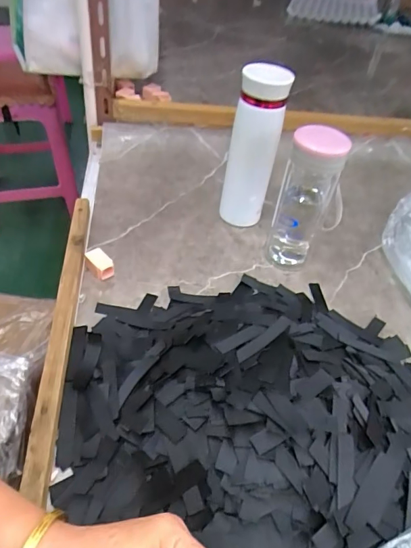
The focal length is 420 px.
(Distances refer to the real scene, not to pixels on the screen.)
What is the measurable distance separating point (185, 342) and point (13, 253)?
53.28 inches

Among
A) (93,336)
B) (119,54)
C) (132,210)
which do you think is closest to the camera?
(93,336)

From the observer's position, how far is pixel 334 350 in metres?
0.464

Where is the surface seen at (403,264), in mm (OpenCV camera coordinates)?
(279, -14, 596)

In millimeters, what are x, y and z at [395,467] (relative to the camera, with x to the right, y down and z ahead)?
(160, 164, 357)

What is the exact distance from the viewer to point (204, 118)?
81.7 cm

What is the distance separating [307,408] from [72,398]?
229 mm

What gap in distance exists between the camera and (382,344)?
1.670ft

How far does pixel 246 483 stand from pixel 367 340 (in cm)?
25.8

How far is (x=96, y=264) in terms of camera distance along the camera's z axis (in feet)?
1.739

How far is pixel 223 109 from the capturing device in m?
0.811

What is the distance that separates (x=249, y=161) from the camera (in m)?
0.601

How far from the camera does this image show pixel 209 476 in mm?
341

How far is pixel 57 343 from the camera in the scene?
43.4 centimetres

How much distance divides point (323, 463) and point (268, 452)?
47 mm

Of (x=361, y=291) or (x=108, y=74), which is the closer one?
(x=361, y=291)

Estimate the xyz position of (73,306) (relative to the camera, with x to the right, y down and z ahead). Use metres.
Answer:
(-0.147, 0.037, 0.471)

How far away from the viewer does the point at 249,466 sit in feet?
1.102

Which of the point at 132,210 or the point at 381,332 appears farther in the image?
the point at 132,210

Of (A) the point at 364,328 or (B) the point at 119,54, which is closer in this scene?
(A) the point at 364,328

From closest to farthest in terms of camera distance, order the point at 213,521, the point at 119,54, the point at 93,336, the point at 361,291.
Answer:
the point at 213,521, the point at 93,336, the point at 361,291, the point at 119,54

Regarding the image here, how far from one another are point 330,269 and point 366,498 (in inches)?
12.99

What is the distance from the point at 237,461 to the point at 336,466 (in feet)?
0.263
